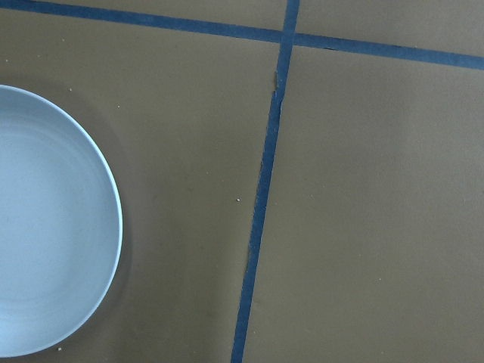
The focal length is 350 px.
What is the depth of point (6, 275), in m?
0.308
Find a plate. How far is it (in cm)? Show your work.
Pixel: (61, 218)
Endpoints: (61, 110), (61, 340)
Apparent size = 340 − 110 = 230 px
Actual size ≈ 19.0 cm
Depth = focal length × actual size / apparent size = 350 × 19.0 / 230 = 28.9 cm
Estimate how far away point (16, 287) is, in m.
0.308
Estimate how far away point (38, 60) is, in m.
0.306
